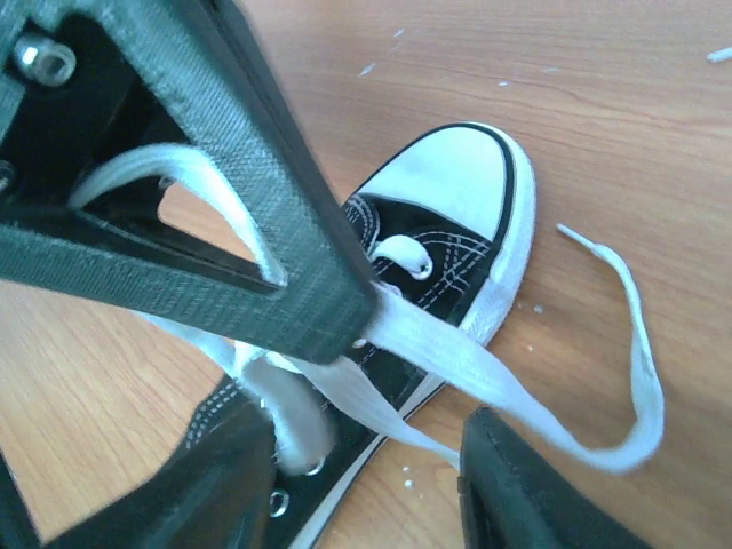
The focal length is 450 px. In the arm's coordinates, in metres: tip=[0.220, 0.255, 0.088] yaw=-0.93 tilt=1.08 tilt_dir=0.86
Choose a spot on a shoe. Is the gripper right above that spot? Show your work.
Shoe: at (443, 217)
Spot straight below the gripper: (455, 487)
Gap right in the image ~ 0.013 m (measured parallel to the ground, though from here the point appears left of the landing spot)
Gap up in the image ~ 0.083 m
Image right, in the arm's axes = (cos(yaw), sin(yaw)) = (cos(-0.93), sin(-0.93)) = (0.598, -0.802)
Image up, in the arm's axes = (-sin(yaw), cos(yaw)) = (0.802, 0.598)
Move = gap right * image right + gap up * image up = 0.013 * (0.598, -0.802) + 0.083 * (0.802, 0.598) = (0.074, 0.039) m
New position = tip + move = (0.220, 0.255) + (0.074, 0.039) = (0.294, 0.294) m
Length of the move = sqrt(0.074**2 + 0.039**2) = 0.084 m
Lined up (within 0.02 m)? 0.084 >= 0.02, so no
